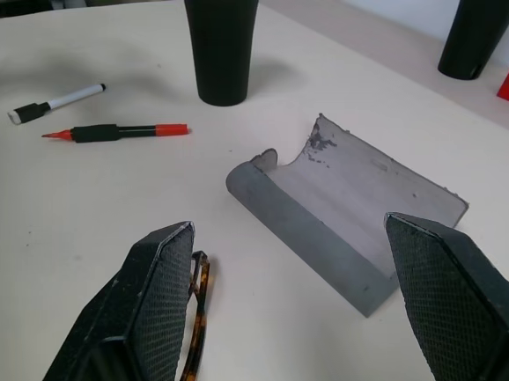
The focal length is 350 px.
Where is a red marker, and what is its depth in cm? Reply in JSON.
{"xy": [99, 132], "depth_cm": 33.7}
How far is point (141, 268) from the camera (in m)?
0.070
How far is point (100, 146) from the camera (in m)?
0.340
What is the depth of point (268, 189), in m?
0.265
